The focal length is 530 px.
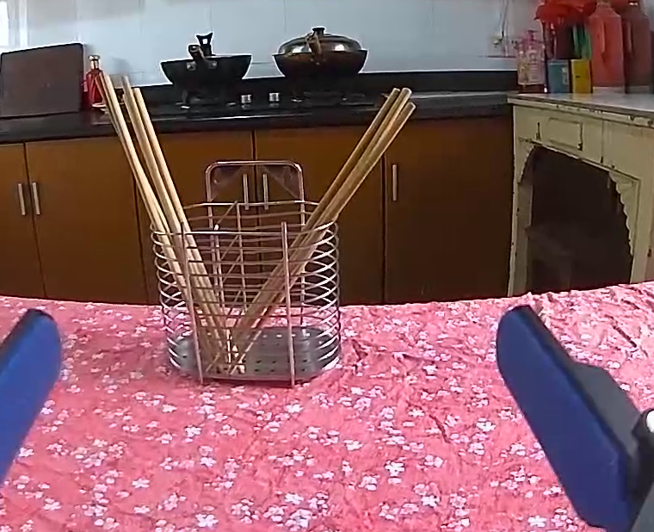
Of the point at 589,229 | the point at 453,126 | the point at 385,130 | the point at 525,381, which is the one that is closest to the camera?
the point at 525,381

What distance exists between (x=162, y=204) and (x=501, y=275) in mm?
1428

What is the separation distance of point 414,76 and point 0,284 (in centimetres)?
173.9

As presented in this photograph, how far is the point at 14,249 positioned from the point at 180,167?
679 mm

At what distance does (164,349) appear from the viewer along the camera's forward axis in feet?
1.538

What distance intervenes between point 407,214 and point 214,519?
135.8 centimetres

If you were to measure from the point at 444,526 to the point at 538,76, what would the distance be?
1959 mm

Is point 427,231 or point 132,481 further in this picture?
point 427,231

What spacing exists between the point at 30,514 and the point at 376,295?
144.5 cm

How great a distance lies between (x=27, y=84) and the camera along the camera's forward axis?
6.015 ft

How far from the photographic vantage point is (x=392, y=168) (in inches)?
59.61

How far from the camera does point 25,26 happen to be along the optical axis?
5.973 ft

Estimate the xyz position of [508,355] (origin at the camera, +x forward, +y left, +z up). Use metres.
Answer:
(0.113, -0.040, -0.021)

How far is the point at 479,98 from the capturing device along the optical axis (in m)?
1.651

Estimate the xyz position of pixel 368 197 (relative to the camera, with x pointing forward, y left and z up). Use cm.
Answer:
(154.3, -12.3, 19.9)

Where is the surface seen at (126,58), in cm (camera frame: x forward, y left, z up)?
(188.9, 80.4, 81.2)

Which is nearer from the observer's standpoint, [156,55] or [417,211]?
[417,211]

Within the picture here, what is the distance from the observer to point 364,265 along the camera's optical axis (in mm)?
1622

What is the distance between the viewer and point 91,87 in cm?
184.0

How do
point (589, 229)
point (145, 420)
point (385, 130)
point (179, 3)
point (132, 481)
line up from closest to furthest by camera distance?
point (132, 481), point (145, 420), point (385, 130), point (589, 229), point (179, 3)

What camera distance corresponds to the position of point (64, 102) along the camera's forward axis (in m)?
1.854

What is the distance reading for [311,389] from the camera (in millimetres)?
412
